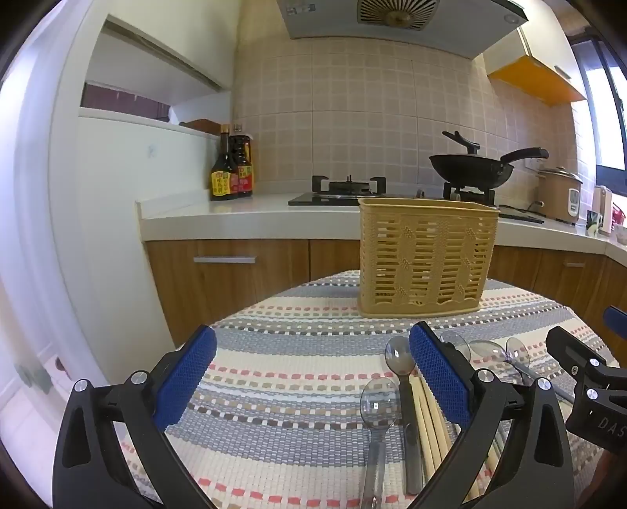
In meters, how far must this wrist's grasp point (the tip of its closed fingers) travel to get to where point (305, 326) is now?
0.171

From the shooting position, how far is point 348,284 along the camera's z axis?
397 mm

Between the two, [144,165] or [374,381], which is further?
[144,165]

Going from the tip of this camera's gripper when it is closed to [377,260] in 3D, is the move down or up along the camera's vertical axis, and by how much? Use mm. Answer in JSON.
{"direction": "up", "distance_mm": 34}

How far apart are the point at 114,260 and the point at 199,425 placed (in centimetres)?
42.3

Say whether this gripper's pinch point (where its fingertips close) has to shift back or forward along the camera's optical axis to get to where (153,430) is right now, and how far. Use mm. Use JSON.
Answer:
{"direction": "back", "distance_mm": 89}

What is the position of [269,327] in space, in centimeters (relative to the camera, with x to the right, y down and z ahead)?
(-5.5, 8.6, 29.2)

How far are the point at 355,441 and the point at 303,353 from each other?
0.387ft

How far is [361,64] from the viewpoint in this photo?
776 mm

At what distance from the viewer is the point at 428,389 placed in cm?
18.1

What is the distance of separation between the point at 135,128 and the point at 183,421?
586 mm

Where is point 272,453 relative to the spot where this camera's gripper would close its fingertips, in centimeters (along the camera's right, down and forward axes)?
(-3.1, 11.0, 0.4)

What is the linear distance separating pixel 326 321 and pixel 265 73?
106.6 cm

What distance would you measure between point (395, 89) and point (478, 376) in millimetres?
1113

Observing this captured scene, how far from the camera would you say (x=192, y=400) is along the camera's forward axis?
17.6 centimetres

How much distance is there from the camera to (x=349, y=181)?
70.1cm

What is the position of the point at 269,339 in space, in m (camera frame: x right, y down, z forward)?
(-0.052, 0.094, 0.270)

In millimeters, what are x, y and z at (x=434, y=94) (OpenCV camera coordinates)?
(539, -736, 786)

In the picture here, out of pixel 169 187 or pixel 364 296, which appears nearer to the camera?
pixel 364 296

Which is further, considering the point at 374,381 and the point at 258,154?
the point at 258,154

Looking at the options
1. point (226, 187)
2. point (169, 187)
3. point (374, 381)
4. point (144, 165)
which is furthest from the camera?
point (226, 187)

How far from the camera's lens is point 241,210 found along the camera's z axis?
456 millimetres

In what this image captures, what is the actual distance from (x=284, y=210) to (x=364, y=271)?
0.671 feet

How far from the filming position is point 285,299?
0.356m

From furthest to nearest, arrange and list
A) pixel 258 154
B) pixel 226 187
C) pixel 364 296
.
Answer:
pixel 258 154 > pixel 226 187 > pixel 364 296

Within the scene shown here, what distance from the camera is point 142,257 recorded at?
472 mm

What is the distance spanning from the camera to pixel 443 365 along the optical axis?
76 millimetres
